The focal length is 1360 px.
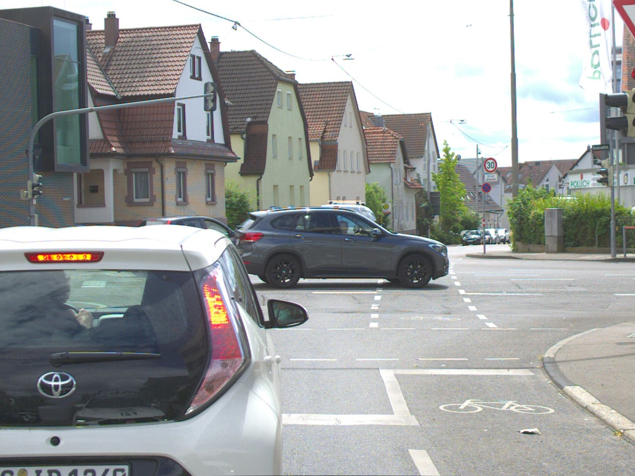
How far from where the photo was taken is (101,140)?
2144 inches

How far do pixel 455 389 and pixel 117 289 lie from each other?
7423 mm

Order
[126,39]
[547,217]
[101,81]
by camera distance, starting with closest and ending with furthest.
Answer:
[547,217], [101,81], [126,39]

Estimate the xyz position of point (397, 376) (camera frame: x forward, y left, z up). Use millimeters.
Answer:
(13043, -768, -1318)

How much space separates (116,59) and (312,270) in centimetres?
4039

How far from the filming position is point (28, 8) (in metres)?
52.1

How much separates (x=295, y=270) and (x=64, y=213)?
27.2m

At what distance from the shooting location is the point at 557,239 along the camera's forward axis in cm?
4979

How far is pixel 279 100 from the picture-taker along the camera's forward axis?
76472mm

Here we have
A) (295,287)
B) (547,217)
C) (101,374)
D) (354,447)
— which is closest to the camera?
(101,374)

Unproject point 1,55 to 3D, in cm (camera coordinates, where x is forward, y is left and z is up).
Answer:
(4703, 1093, 626)

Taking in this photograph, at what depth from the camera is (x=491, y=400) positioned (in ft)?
37.7

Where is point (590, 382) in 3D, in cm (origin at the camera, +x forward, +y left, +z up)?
(1224, -246, -130)

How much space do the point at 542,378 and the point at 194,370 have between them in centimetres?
852

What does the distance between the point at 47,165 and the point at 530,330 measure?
31973 millimetres

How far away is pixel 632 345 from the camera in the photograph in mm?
15363

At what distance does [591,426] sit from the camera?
10.2 metres

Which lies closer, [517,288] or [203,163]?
[517,288]

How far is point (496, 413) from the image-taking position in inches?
422

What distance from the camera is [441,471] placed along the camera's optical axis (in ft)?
26.9

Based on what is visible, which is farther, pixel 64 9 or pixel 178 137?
pixel 178 137

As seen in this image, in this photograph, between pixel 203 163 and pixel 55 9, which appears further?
pixel 203 163

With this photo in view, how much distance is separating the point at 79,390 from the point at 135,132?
58.4 meters
